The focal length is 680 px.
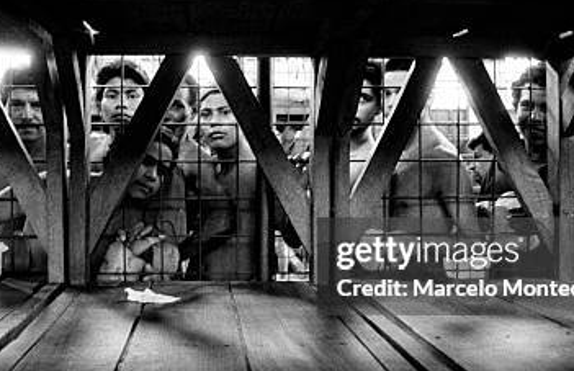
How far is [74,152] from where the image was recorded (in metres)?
4.22

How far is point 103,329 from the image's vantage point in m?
3.30

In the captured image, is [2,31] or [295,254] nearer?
[2,31]

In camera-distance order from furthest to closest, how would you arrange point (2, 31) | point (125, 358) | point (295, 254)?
point (295, 254) > point (2, 31) > point (125, 358)

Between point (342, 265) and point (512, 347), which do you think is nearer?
point (512, 347)

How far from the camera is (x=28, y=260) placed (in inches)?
218

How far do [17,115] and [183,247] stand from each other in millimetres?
1893

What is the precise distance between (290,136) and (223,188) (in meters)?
1.44

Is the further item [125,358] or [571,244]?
[571,244]

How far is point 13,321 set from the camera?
3.32 m

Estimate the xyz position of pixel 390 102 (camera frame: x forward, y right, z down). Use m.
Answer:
(7.09, 1.05, -0.86)

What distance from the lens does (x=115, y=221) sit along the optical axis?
5.49m

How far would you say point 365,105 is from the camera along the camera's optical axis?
6143 millimetres

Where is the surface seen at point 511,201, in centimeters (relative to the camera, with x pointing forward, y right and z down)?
(675, 213, 15)

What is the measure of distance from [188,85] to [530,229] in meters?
3.10

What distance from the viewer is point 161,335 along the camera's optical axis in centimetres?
321

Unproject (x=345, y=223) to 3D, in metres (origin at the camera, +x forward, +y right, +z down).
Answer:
(4.37, 0.37, 0.24)

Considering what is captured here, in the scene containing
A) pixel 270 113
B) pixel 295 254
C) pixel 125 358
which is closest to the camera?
pixel 125 358

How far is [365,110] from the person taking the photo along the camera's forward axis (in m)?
6.15

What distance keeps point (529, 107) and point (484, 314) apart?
2785 millimetres

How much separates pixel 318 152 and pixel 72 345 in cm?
198

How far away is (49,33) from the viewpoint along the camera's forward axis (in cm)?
376

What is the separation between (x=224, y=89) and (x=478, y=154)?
3.52m
